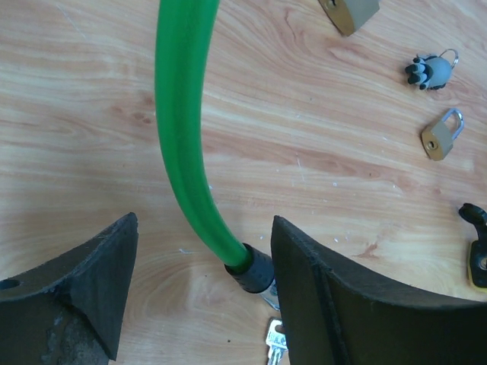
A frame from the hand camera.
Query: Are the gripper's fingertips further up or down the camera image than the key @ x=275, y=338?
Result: up
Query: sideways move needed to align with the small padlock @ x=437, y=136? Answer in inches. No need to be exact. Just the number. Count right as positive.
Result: 8
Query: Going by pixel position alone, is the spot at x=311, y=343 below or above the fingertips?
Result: below
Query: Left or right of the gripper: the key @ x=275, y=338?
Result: right
